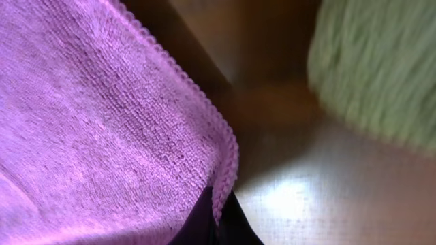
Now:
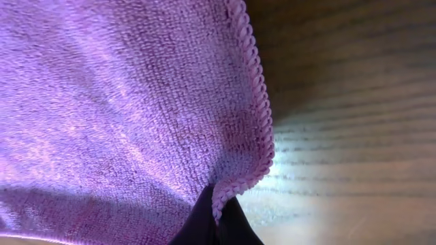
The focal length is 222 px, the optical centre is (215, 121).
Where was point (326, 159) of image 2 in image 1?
out of view
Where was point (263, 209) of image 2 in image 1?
out of view
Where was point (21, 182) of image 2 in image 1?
out of view
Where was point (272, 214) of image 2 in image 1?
out of view
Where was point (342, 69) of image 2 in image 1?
out of view
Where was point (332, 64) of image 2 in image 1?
out of view
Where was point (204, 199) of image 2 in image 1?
on the gripper
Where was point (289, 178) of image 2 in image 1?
out of view
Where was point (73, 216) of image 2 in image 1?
out of view
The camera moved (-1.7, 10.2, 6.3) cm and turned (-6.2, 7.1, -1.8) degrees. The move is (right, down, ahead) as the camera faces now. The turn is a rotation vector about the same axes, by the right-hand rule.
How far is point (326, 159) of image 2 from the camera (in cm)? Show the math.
In image 1: out of view, so can't triangulate
Depth by eye ≈ 9.1 cm
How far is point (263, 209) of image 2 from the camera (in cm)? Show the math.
In image 1: out of view, so can't triangulate
Depth by eye ≈ 11.6 cm
